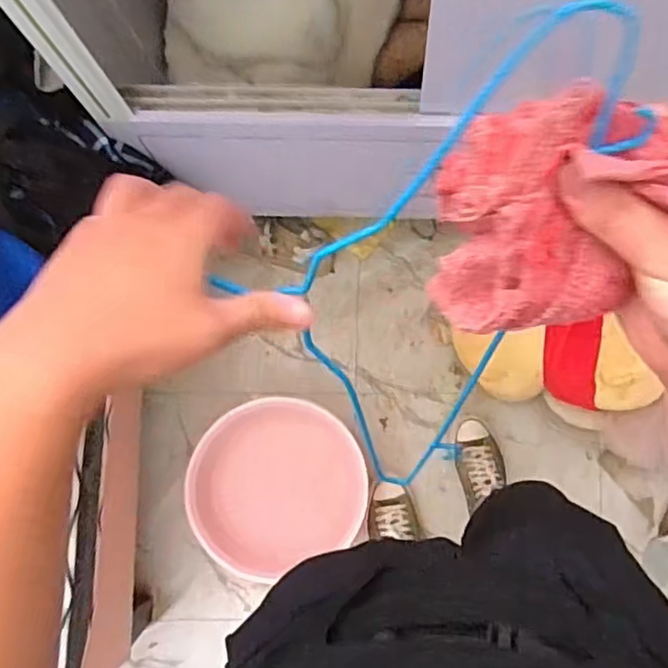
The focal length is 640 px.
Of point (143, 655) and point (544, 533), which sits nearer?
point (544, 533)

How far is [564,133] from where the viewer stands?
10.89 inches

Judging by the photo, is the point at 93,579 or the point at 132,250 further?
the point at 93,579

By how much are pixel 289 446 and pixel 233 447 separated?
11.4 cm

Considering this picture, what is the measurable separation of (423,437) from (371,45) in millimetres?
785

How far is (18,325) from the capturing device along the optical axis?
1.075 feet

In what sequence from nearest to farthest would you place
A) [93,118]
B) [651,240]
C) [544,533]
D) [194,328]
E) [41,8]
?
[651,240], [194,328], [544,533], [41,8], [93,118]

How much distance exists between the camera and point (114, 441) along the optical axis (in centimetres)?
112.4

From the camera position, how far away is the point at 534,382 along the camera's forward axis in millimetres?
1256

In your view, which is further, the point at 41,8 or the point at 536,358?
the point at 536,358

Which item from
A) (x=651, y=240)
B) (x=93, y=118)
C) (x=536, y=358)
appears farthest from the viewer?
(x=536, y=358)

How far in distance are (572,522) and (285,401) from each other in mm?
715

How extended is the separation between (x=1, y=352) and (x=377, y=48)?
1.019m

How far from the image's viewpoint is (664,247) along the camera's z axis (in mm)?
283

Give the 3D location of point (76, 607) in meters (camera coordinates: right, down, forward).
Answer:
(-0.401, 0.429, 1.019)

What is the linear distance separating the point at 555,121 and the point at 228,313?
189 millimetres

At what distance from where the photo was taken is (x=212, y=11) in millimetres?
1142

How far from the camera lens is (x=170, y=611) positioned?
1.382m

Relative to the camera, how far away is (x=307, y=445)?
1.324 m

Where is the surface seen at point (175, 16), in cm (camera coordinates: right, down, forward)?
(-28.7, -57.5, 119.0)

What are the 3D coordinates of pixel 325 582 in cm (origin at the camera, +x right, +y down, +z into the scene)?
(-0.8, 25.1, 64.3)

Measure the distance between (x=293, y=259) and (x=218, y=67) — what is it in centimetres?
42.9

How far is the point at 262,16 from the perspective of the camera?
114.1 cm
